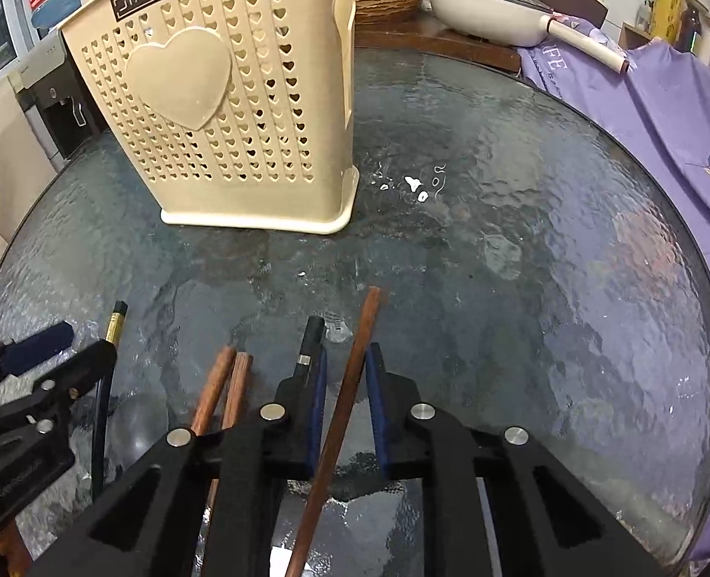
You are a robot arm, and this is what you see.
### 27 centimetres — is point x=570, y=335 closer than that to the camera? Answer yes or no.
yes

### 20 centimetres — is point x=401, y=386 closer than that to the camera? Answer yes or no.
yes

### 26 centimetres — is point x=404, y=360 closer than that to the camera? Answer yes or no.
yes

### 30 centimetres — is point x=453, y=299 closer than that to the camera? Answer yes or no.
yes

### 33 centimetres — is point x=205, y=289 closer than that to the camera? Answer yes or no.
yes

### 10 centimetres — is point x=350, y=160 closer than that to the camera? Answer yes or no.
no

